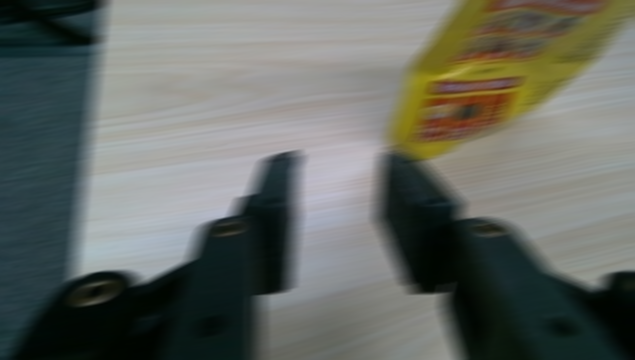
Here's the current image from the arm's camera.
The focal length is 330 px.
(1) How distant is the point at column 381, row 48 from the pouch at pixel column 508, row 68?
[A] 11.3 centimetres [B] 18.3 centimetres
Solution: A
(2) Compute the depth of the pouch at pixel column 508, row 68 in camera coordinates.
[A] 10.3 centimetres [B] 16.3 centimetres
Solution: B
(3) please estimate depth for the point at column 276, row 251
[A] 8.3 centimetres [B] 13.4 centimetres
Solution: A
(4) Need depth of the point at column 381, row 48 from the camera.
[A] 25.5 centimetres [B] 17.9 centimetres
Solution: A
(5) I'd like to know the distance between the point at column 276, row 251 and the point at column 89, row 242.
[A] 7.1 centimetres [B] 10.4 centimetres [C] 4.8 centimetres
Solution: B
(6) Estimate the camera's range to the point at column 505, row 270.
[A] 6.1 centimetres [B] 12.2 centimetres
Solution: A
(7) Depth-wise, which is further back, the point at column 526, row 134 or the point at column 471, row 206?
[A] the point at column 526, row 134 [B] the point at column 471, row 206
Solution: A
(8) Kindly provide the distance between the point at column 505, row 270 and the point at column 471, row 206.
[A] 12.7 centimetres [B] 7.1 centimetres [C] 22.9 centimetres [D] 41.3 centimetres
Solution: A
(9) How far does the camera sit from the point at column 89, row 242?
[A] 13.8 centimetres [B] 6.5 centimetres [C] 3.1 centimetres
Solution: A
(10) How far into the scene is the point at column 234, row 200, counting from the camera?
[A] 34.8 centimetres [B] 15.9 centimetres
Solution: B
